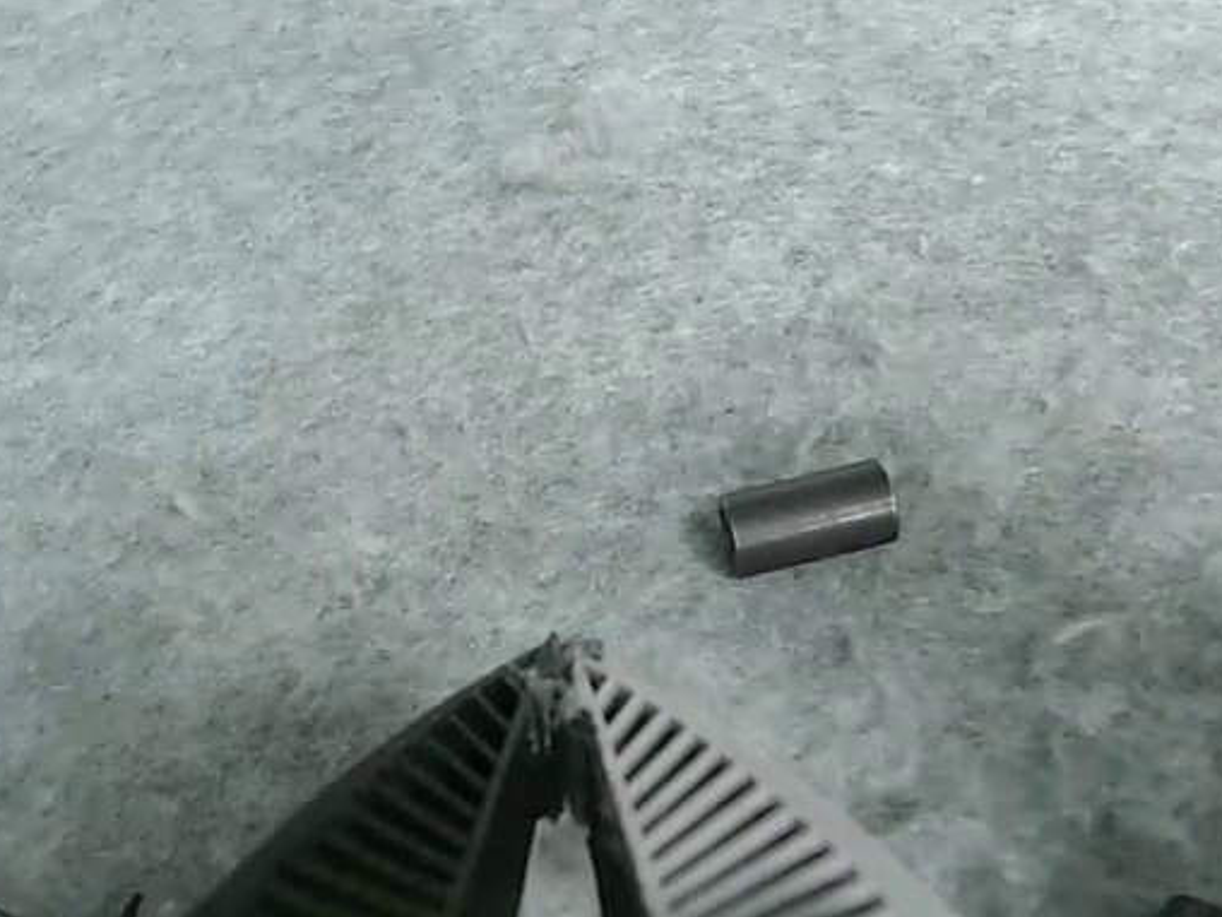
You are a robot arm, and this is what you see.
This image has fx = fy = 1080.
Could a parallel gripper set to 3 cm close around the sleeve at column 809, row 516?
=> Yes.
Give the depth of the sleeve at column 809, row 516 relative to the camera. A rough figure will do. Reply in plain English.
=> The range from the camera to the sleeve at column 809, row 516 is 9 in.
